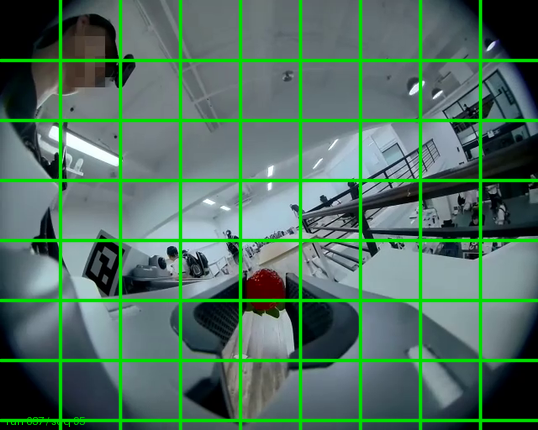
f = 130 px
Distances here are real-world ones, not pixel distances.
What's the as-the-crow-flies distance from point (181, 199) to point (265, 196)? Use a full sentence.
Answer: Measured point to point, point (181, 199) and point (265, 196) are 3.71 metres apart.
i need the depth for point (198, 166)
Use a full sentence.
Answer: The camera's distance to point (198, 166) comes out to 2.27 metres.
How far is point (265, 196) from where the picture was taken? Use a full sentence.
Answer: Point (265, 196) lies at roughly 5.56 metres from the camera.
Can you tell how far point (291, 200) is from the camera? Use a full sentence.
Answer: The estimated depth of point (291, 200) from the camera is 5.63 metres.
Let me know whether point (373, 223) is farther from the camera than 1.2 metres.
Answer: yes
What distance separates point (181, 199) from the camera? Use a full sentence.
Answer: Along the camera's viewing axis, point (181, 199) is 2.25 metres out.
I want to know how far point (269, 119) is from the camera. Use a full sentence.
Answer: The camera is separated from point (269, 119) by 2.33 metres.
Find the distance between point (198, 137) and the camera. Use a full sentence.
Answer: The distance between the lens and point (198, 137) is 2.26 metres.
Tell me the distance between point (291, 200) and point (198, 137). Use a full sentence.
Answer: From point (291, 200) to point (198, 137) it is 4.33 metres.
